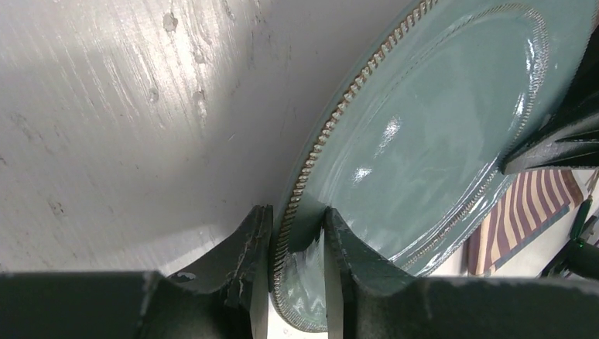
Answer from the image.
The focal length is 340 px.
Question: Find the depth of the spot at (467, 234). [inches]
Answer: 10.2 in

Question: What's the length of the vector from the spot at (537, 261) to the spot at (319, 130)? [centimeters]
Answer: 55.4 cm

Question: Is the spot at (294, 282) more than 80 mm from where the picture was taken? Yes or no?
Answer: yes

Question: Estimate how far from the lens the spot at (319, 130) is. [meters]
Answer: 0.112 m

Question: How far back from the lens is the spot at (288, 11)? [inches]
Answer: 5.0 in

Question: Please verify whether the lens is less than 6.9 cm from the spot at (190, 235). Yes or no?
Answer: no

